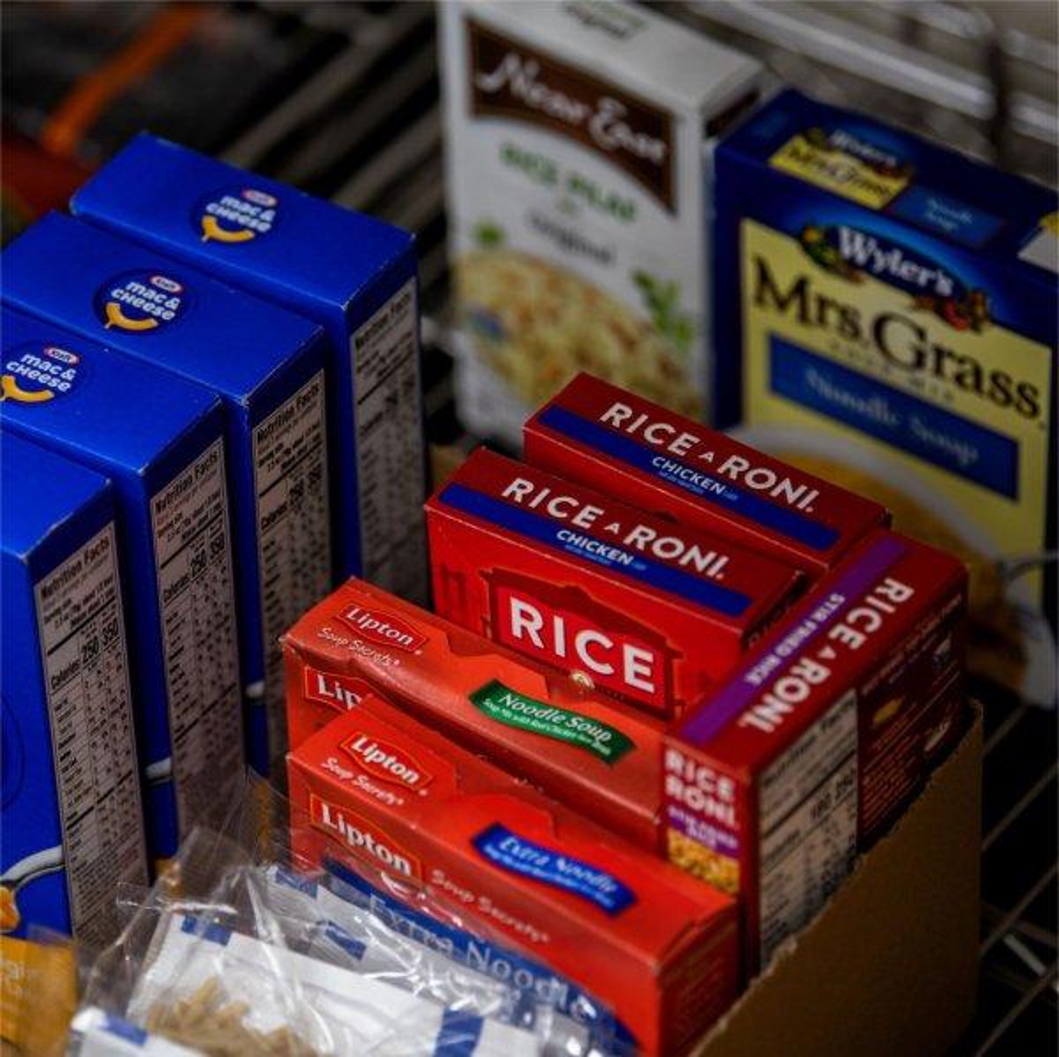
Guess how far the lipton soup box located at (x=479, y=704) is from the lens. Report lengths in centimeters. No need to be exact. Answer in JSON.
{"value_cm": 122}

